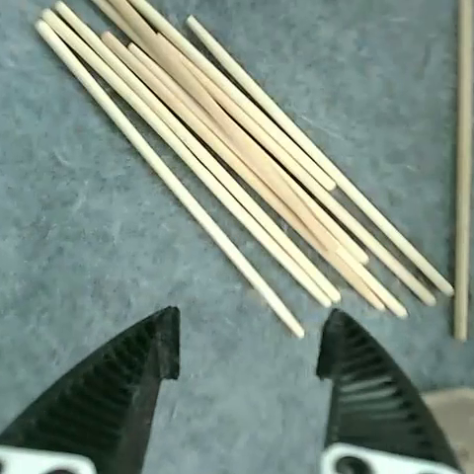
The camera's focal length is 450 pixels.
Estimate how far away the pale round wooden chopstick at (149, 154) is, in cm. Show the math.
True size ≈ 21.7 cm
Edge pixels: (37, 21), (302, 336)
Size in pixels = sqrt((302 - 37)^2 + (336 - 21)^2) = 412 px
Depth = focal length * true size / size in pixels = 450 * 21.7 / 412 = 23.7 cm
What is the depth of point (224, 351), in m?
0.251
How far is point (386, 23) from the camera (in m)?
0.262
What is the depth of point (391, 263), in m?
0.259
